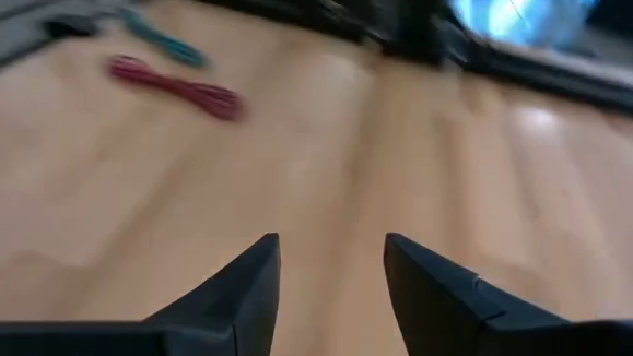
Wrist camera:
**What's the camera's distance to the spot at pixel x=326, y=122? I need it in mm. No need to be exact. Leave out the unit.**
336

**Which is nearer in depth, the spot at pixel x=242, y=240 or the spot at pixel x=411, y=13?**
spot at pixel x=242, y=240

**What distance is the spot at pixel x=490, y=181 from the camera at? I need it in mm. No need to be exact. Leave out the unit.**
316

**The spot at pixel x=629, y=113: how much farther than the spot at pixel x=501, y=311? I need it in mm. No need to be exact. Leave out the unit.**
405

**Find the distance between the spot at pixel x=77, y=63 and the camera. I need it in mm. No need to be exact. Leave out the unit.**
336

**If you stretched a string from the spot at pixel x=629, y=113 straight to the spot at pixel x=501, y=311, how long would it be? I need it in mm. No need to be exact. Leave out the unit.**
556

